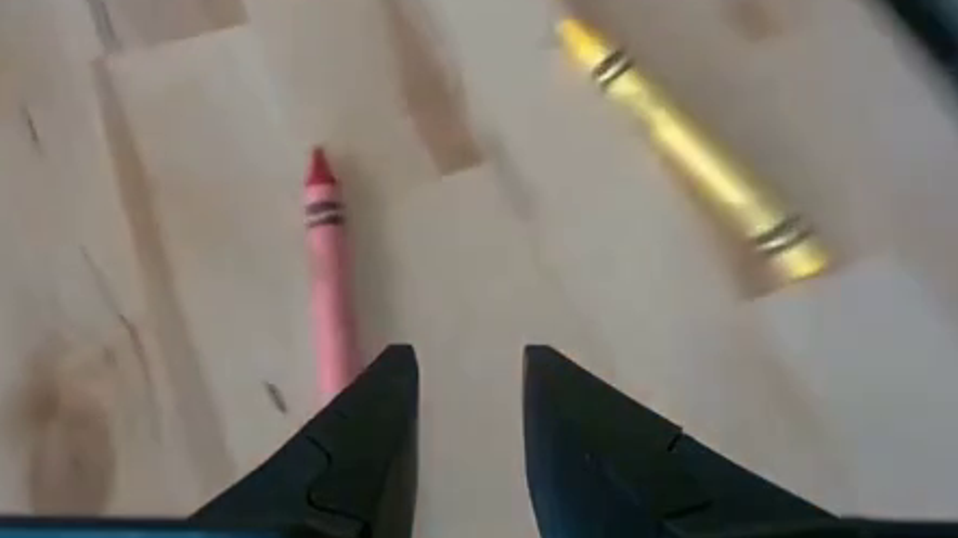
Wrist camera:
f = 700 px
Does the pink-red crayon at <332, 306> show up to the left of the hand in the frame?
a. Yes
b. No
a
Along the horizontal axis of the image, is the yellow crayon at <770, 228> left or right of the pink-red crayon at <332, 306>?
a. left
b. right
b
Moving forward 10 cm, would the gripper's fingertips stop short of the yellow crayon at <770, 228>?
a. No
b. Yes
a
